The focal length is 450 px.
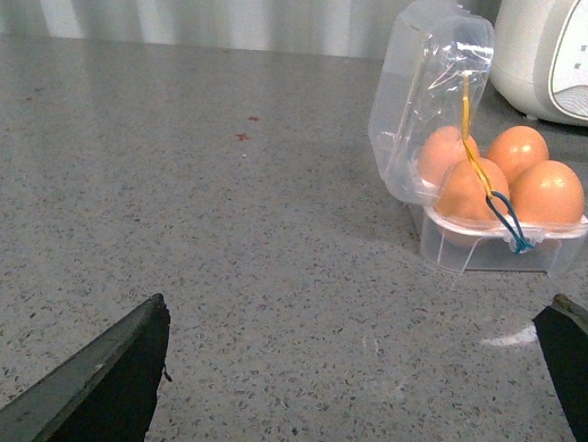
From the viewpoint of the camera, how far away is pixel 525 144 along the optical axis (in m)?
0.287

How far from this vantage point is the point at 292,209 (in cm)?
31.9

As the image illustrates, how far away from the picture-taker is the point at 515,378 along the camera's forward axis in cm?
20.3

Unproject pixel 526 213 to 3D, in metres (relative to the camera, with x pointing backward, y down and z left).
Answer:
(-0.249, -0.004, -0.131)

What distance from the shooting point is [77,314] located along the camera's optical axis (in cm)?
23.1

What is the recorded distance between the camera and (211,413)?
0.614 ft

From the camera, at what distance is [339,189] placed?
34.7 centimetres

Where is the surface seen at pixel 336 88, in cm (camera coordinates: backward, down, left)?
(-57.2, -16.9, -5.4)

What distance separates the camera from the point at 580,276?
10.50 inches

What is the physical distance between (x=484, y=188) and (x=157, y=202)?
216 millimetres

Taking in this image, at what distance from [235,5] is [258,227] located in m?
0.525

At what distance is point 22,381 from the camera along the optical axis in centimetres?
19.8

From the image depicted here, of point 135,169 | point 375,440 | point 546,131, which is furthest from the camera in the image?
point 546,131

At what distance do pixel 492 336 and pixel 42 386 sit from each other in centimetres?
20.9

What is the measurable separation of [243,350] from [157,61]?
1.800 ft

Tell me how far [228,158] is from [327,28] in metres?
0.415

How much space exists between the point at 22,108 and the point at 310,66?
376mm

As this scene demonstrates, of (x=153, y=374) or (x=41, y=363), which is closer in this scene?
(x=153, y=374)

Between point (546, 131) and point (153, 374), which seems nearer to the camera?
point (153, 374)

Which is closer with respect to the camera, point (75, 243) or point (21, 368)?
point (21, 368)

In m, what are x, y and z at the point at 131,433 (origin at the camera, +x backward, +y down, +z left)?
(-0.086, 0.040, 0.030)

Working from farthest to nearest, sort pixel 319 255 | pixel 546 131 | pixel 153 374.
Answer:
1. pixel 546 131
2. pixel 319 255
3. pixel 153 374

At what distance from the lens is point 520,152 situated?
28.5cm
